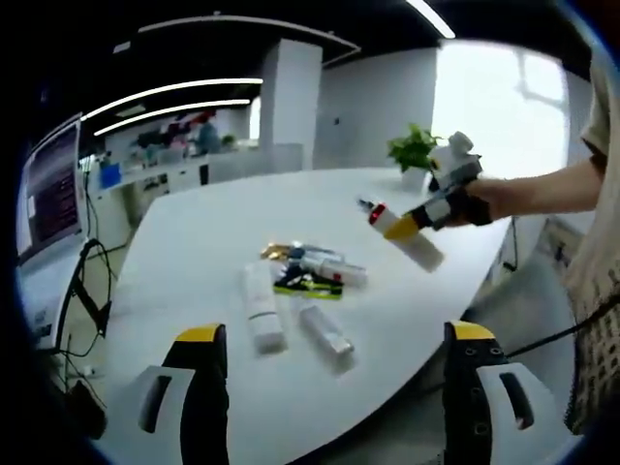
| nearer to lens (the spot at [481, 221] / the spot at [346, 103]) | spot at [481, 221] |
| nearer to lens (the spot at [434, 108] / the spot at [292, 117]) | spot at [434, 108] |
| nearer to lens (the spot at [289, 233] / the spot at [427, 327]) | spot at [427, 327] |
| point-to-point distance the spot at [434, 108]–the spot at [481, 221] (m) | 2.55 |
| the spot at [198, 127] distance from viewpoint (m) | 3.47 |
